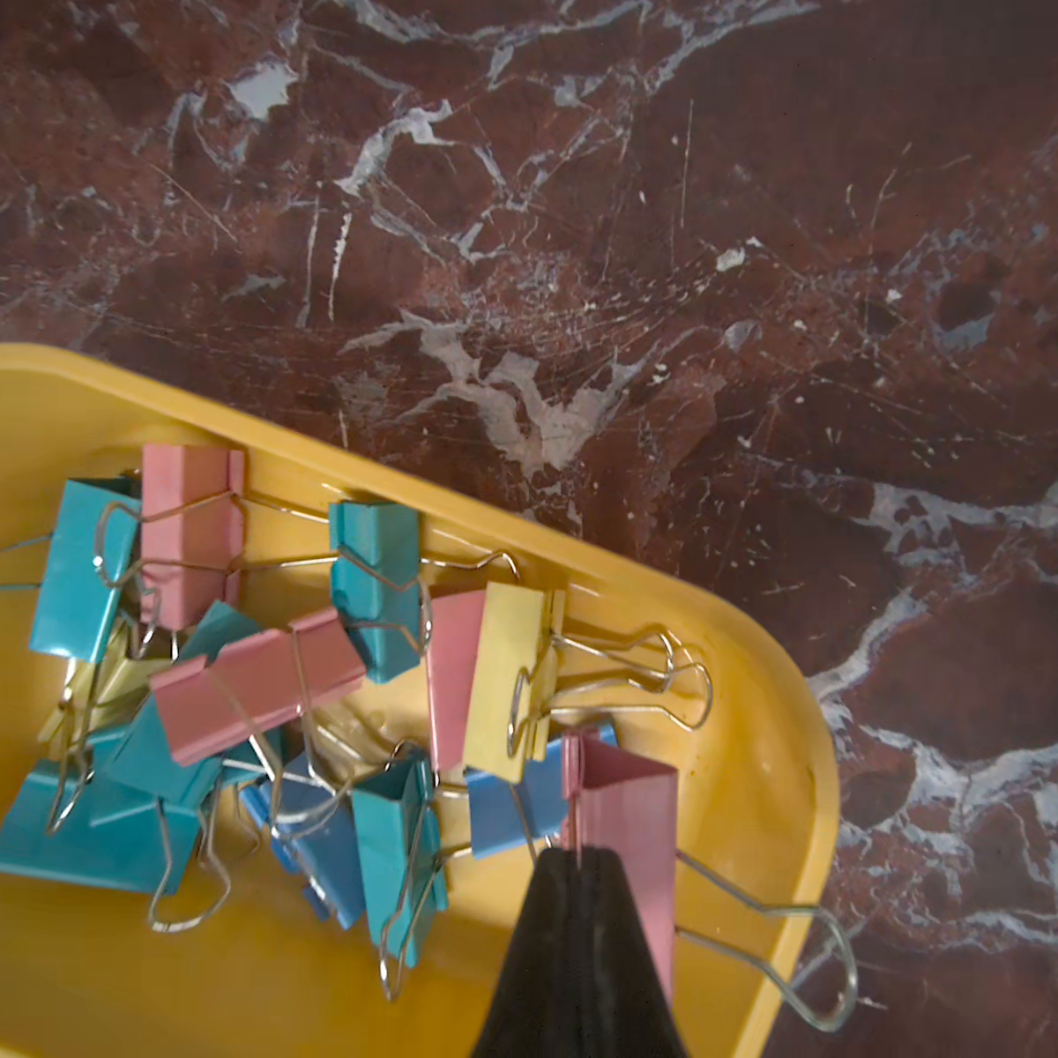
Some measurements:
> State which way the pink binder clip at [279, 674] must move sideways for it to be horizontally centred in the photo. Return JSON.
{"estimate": "right"}
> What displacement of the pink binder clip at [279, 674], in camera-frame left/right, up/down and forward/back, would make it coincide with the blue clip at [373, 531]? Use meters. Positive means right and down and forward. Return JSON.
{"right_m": 0.026, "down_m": -0.038, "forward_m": 0.004}
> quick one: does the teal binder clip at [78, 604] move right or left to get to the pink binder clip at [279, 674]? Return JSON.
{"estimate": "right"}
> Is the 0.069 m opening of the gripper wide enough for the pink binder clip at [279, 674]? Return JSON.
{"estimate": true}
